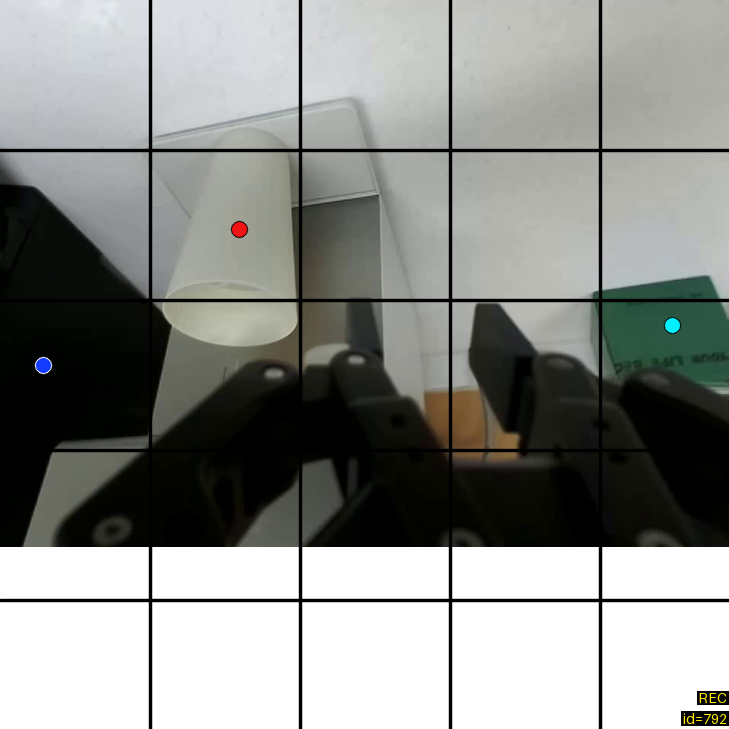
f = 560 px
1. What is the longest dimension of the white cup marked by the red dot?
approximately 16 centimetres
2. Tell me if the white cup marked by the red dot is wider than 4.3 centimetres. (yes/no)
yes
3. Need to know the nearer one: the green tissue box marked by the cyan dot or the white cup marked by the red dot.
the white cup
